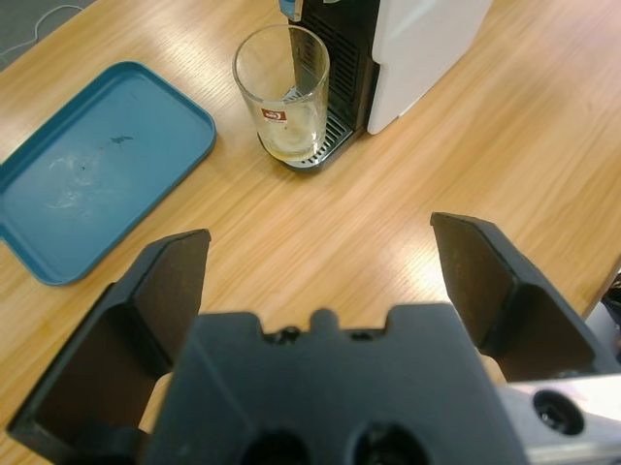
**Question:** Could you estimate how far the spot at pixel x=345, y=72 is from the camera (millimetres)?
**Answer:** Around 242 mm

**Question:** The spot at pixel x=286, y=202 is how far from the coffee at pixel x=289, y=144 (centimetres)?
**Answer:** Around 6.3 cm

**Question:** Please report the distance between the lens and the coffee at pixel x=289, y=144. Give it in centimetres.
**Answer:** Around 26.0 cm

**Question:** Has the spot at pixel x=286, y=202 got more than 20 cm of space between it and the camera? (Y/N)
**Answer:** Y

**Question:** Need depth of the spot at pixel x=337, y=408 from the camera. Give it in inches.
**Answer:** Around 1.7 in

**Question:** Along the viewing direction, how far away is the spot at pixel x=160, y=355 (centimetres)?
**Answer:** Around 8.2 cm

